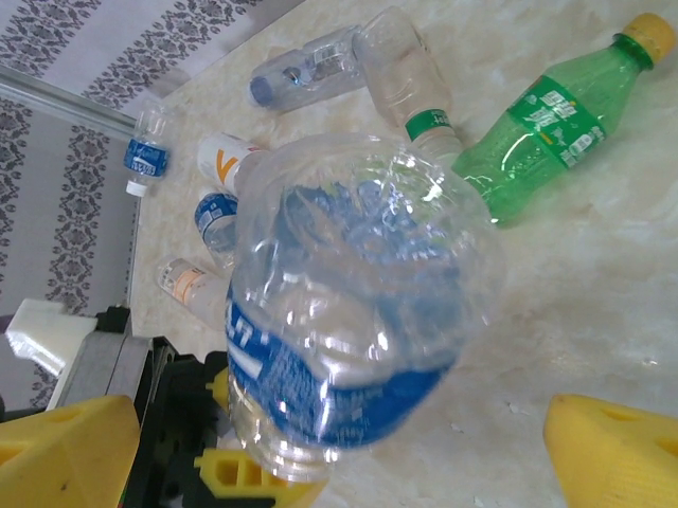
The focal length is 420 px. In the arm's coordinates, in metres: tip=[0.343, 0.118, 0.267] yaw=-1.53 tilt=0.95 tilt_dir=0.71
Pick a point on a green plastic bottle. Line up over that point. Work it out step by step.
Green plastic bottle: at (570, 110)
Spot straight below the gripper: (368, 411)
Error right in the picture ~ 0.025 m
Error up in the picture ~ 0.163 m
Picture right, in the arm's axes = (cos(yaw), sin(yaw)) = (cos(-1.53), sin(-1.53)) = (0.041, -0.999)
Picture up, in the arm's axes = (-sin(yaw), cos(yaw)) = (0.999, 0.041)
Move = error right * picture right + error up * picture up = 0.025 * (0.041, -0.999) + 0.163 * (0.999, 0.041) = (0.164, -0.018) m
Target = tip + move = (0.343, 0.118) + (0.164, -0.018) = (0.507, 0.100) m
Distance to move = sqrt(0.164**2 + (-0.018)**2) = 0.165 m
Lined up to begin with (within 0.02 m)? 0.165 >= 0.02, so no
